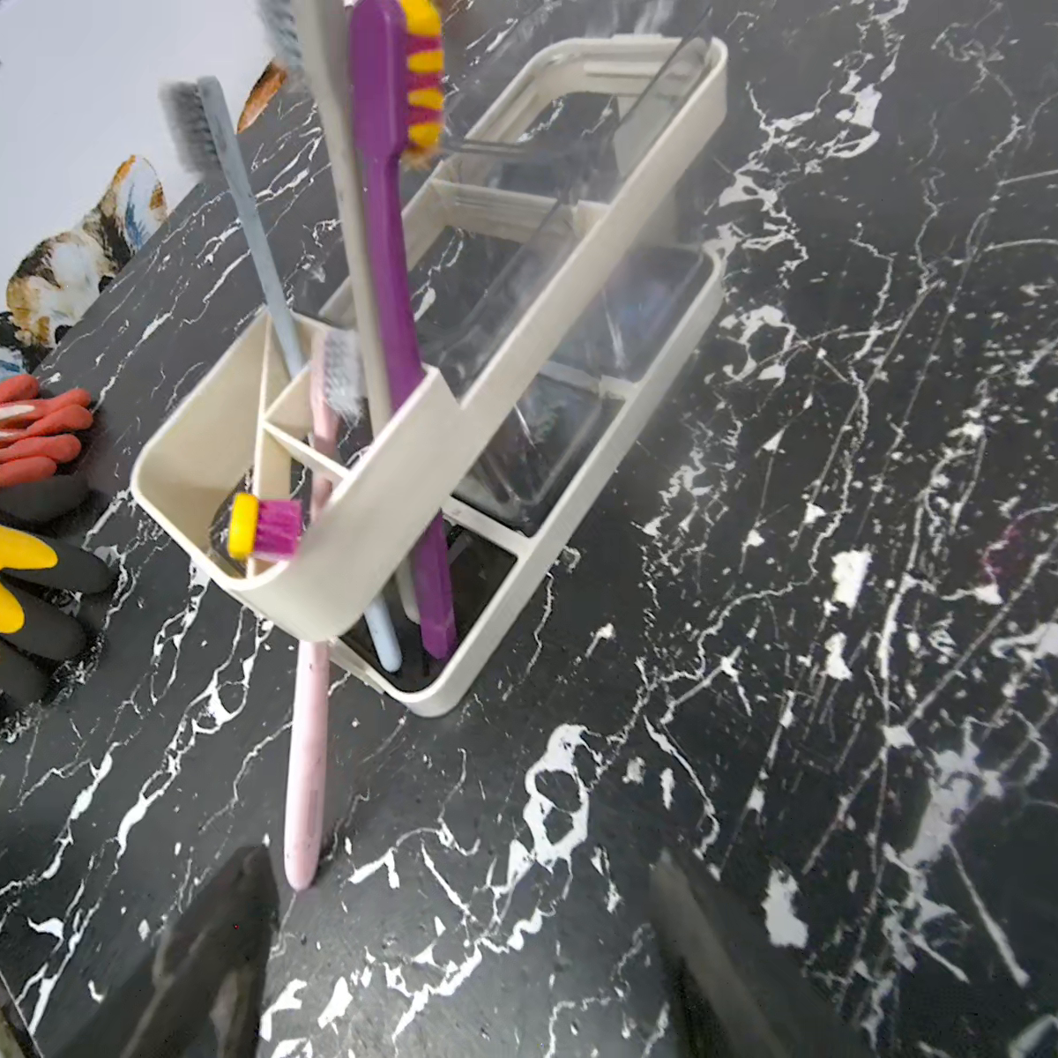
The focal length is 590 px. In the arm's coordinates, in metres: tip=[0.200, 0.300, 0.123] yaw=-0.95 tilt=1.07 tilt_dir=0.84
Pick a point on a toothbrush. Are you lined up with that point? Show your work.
Toothbrush: pixel (378, 56)
Going straight down, the gripper lands at: (595, 905)
Offset right in the picture ≈ 0.005 m, ignoring height (the point only appears left of the landing spot because of the viewpoint)
Offset up in the picture ≈ 0.123 m
Picture right, in the arm's axes = (cos(yaw), sin(yaw)) = (cos(-0.95), sin(-0.95)) = (0.582, -0.813)
Picture up, in the arm's axes = (-sin(yaw), cos(yaw)) = (0.813, 0.582)
Move = offset right · picture right + offset up · picture up = 0.005 · (0.582, -0.813) + 0.123 · (0.813, 0.582) = (0.103, 0.068) m
Goal = tip + move = (0.200, 0.300) + (0.103, 0.068) = (0.303, 0.368) m
Distance to move = √(0.103² + 0.068²) = 0.123 m
Lined up (within 0.02 m)? 0.123 ≥ 0.02, so no
